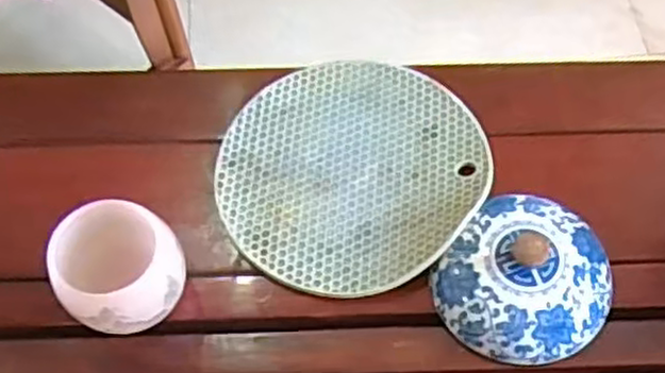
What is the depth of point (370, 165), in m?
0.455
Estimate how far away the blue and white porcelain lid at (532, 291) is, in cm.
41.7
